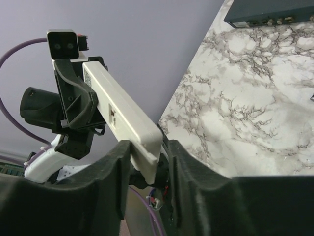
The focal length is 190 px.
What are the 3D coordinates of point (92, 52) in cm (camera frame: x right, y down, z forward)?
(-22.5, -22.5, 64.9)

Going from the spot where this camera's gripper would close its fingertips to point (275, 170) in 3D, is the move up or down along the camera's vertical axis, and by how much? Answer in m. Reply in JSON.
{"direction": "down", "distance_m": 0.067}

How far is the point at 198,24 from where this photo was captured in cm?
70.2

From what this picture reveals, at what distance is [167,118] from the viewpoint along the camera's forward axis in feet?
2.355

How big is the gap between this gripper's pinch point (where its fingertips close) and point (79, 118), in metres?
0.123

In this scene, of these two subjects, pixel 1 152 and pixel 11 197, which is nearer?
pixel 11 197

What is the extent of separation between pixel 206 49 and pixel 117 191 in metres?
0.631

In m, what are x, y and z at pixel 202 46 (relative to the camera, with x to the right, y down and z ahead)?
(0.156, -0.253, 0.671)

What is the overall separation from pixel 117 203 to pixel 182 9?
28.29 inches

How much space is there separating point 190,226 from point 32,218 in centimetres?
5.1

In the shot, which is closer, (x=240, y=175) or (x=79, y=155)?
(x=240, y=175)

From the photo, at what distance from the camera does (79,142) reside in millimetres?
385

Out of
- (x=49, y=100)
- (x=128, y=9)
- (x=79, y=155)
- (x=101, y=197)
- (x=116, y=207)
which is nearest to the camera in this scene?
(x=101, y=197)

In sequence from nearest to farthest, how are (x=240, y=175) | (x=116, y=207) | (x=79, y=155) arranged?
(x=116, y=207) → (x=240, y=175) → (x=79, y=155)

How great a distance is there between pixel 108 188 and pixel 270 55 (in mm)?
446

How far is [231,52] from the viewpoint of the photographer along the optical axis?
523mm

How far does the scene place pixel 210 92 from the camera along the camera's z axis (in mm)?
545

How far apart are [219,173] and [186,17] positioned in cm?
54.7

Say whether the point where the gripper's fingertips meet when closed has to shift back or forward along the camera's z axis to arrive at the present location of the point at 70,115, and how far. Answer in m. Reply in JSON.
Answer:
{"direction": "forward", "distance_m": 0.104}

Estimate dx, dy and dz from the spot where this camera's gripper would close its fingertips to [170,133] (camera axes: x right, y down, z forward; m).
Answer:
(0.049, 0.029, 0.507)

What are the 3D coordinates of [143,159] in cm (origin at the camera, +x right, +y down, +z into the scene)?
(-1.1, 2.9, 14.0)

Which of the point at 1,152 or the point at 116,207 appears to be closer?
the point at 116,207

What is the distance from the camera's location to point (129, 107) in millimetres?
159

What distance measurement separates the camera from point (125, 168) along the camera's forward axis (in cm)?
12.1

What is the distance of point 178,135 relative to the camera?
61.6 centimetres

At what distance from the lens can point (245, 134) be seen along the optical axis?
15.52 inches

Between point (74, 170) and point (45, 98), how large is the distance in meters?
0.283
